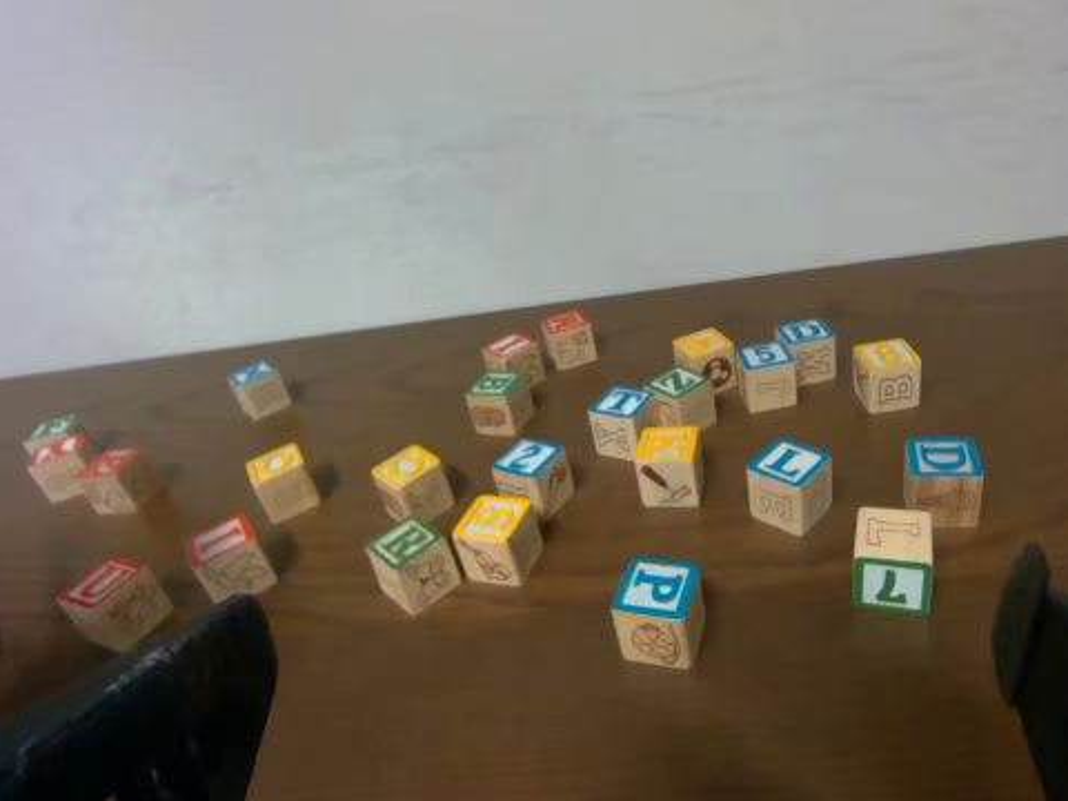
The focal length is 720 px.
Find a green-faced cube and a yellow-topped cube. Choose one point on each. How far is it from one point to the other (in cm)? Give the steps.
Green-faced cube: pixel (410, 555), depth ≈ 32.9 cm
Yellow-topped cube: pixel (668, 452), depth ≈ 36.5 cm
Offset in the image plane ≈ 12.8 cm
Depth offset = 36.5 - 32.9 = 3.6 cm
Straight-line distance = √(offset in the image plane² + depth offset²) = √(12.8² + 3.6²) = 13.3 cm
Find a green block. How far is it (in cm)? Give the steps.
Location: (891, 581)
Edge pixels: (855, 586), (931, 586)
Size in the image = 931 - 855 = 76 px
Real size ≈ 2.9 cm
Distance from the camera = focal length · real size / size in the image = 720 · 2.9 / 76 = 27.5 cm
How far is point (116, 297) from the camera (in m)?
0.641
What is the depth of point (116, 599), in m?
0.339
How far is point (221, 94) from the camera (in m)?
0.551
